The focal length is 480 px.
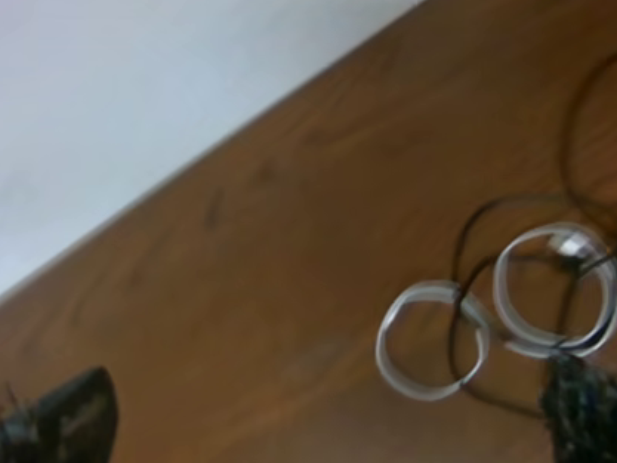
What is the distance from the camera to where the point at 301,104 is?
2.026ft

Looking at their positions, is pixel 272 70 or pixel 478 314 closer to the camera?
pixel 478 314

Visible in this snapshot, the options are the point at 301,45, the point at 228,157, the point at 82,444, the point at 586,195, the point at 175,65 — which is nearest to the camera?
the point at 82,444

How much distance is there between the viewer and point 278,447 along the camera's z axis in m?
0.510

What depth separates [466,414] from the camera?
0.451m

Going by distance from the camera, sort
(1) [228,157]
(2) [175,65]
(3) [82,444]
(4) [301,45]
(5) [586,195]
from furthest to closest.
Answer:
1. (1) [228,157]
2. (4) [301,45]
3. (2) [175,65]
4. (5) [586,195]
5. (3) [82,444]

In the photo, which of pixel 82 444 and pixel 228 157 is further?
pixel 228 157

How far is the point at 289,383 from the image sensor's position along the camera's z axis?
20.66 inches

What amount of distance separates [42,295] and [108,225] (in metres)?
0.146

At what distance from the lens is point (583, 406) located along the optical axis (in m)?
0.078

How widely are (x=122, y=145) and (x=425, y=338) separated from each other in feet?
1.331

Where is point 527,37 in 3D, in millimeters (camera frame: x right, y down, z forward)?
(244, -216, 528)

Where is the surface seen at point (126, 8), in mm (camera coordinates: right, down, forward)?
(-164, -201, 435)

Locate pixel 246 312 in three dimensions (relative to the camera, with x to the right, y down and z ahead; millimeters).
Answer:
(-73, 96, 568)

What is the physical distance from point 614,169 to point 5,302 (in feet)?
2.682

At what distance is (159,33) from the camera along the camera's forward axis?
0.468 metres

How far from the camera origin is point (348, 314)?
1.709 ft

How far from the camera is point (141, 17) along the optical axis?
447 millimetres

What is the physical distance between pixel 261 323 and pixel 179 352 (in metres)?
0.115

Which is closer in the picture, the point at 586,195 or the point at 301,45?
the point at 586,195

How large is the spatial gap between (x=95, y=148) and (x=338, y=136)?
0.926 feet

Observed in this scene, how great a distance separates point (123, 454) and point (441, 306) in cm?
41.8

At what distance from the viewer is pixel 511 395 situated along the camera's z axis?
1.447 feet
